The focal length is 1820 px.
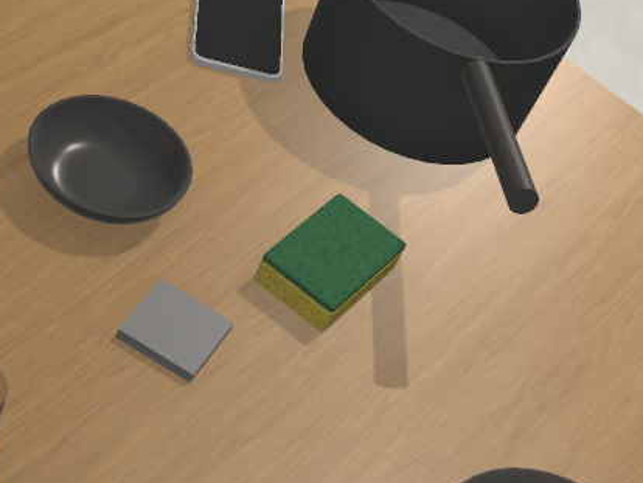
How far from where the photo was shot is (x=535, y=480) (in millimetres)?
1239

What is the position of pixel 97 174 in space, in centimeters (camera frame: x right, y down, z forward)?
(-16.3, -4.8, 132.0)

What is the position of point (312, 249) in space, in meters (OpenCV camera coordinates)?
(-0.006, 0.006, 1.304)

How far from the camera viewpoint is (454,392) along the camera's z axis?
4.250ft

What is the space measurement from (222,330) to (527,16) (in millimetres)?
444

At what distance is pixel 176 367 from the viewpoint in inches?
48.01

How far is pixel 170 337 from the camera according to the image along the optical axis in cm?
123.2

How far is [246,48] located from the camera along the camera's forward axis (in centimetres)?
146.2

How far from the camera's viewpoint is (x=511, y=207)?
1249mm

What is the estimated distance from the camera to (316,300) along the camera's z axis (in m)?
1.28

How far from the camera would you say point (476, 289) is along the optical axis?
1.37 m

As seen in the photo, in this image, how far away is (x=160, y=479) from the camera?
1162 mm

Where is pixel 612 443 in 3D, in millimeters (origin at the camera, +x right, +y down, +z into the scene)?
(209, 145, 1312)
